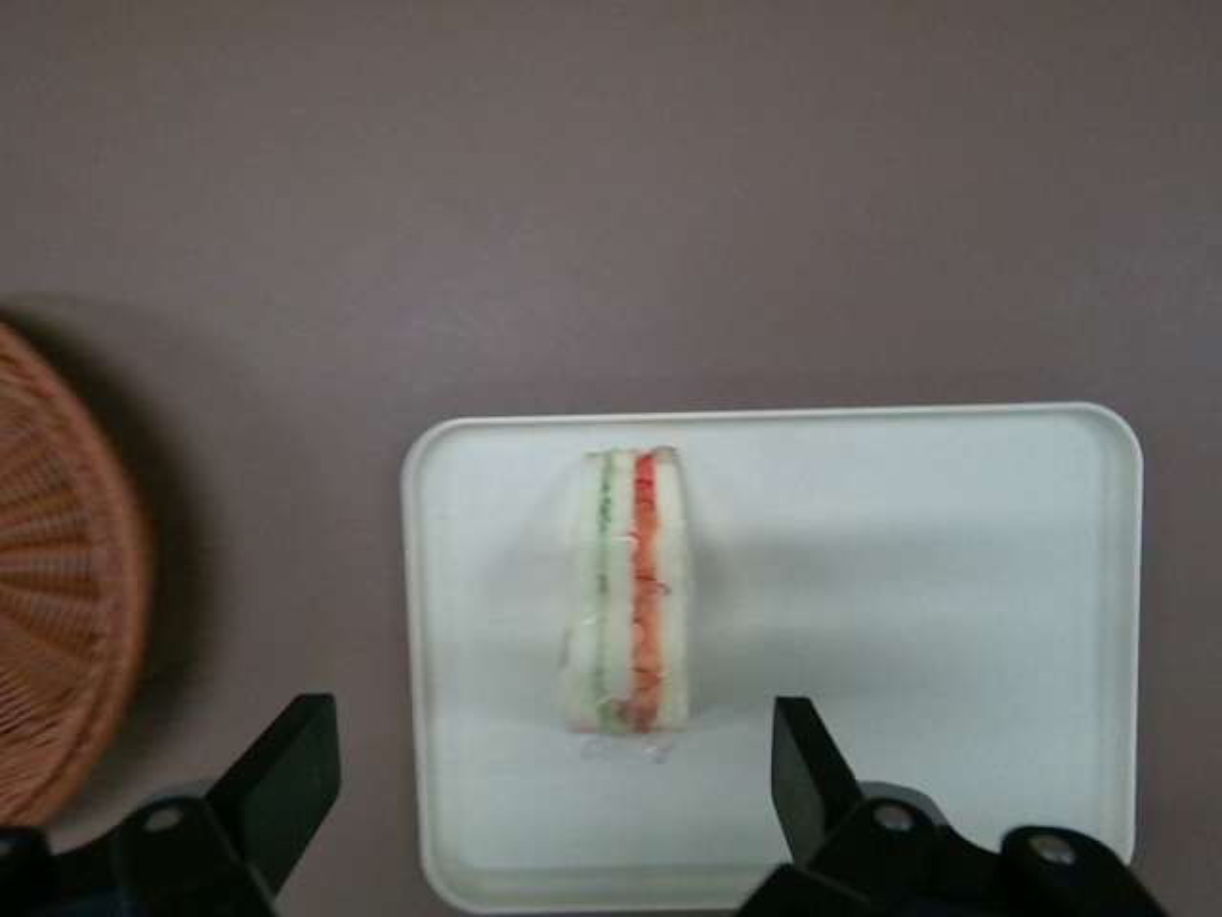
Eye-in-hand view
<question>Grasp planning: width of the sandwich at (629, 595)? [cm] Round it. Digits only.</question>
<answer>5</answer>
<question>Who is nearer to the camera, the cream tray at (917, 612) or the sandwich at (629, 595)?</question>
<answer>sandwich</answer>
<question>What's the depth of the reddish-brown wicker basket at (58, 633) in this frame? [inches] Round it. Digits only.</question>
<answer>15</answer>
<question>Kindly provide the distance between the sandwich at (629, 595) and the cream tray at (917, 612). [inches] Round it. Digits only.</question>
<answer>7</answer>
